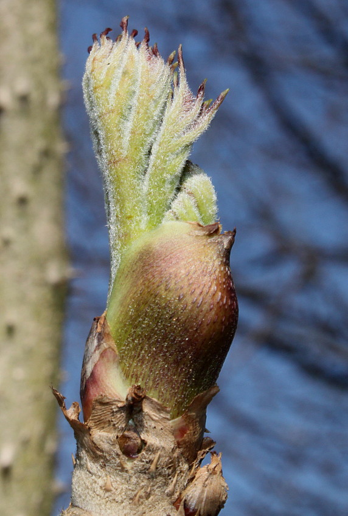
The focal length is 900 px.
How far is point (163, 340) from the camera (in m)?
0.115
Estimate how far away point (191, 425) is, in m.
0.116
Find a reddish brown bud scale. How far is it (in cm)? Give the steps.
Pixel: (174, 311)
Endpoints: (172, 415), (183, 222)
Span in pixels = sqrt((183 - 172)**2 + (415 - 222)**2) = 193 px
Real span ~ 2.5 cm
Distance from the camera = focal length * real span / span in pixels = 900 * 2.5 / 193 = 11.7 cm
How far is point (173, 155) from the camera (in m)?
0.126
